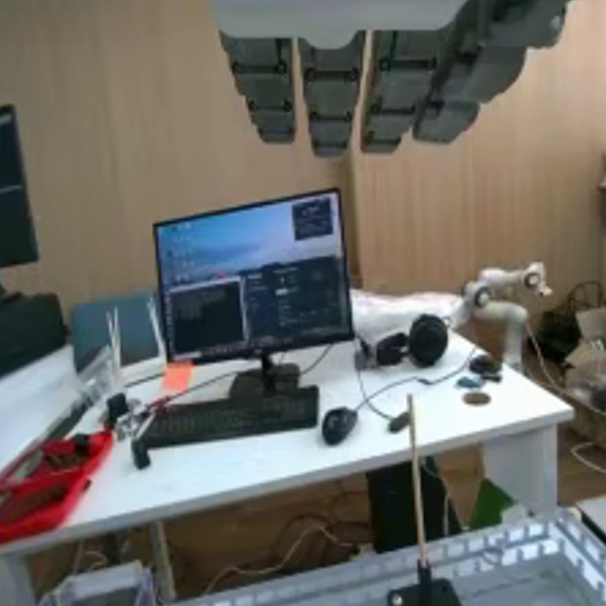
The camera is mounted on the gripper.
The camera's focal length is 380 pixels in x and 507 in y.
**How far back from the lens is the point at (492, 323)?**
256 cm

**Give the pixel coordinates of a smooth white desk.**
(230, 473)

